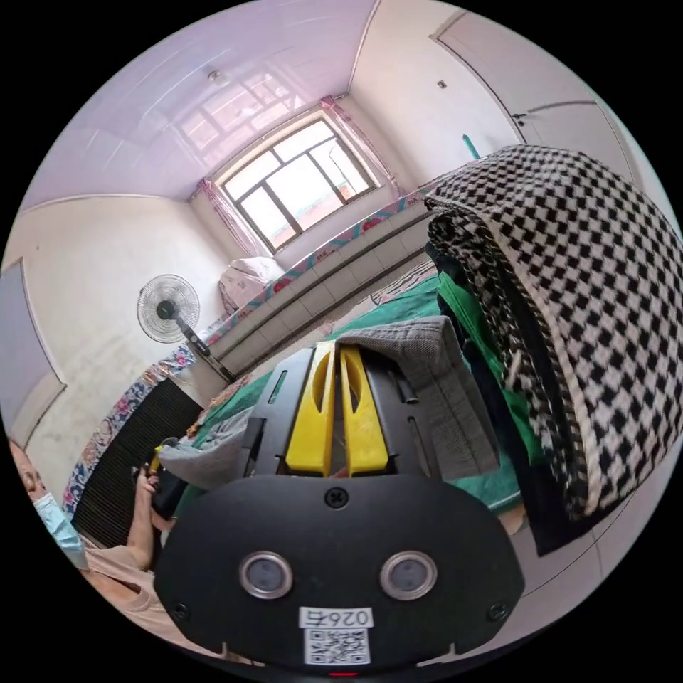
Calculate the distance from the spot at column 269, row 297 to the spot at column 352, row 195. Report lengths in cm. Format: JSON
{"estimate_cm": 362.7}
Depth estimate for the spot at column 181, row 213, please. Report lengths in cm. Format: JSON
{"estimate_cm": 302.5}
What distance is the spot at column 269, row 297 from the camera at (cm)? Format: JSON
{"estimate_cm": 224.9}
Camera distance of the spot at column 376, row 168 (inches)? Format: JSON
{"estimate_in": 134.7}
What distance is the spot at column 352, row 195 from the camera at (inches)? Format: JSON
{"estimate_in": 154.6}
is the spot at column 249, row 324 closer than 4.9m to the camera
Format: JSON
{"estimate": true}
